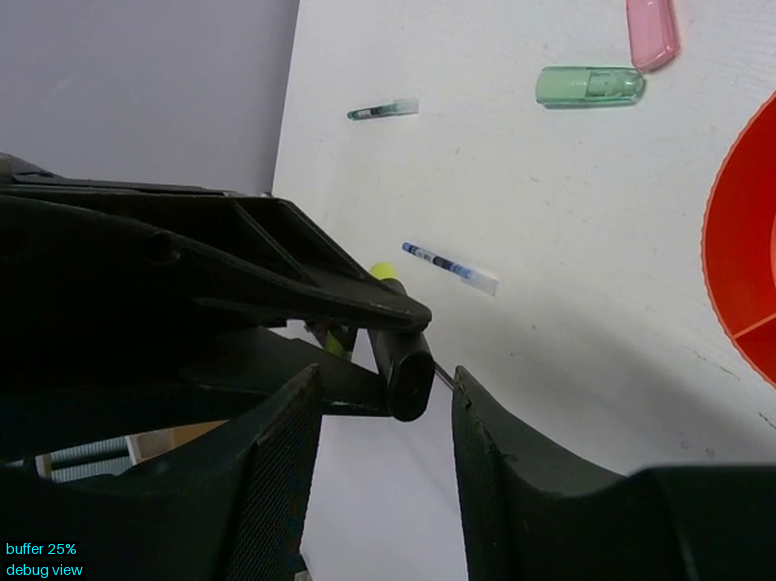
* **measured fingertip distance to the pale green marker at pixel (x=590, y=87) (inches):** 11.9
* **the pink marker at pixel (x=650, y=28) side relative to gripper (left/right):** right
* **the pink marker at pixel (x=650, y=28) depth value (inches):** 12.5
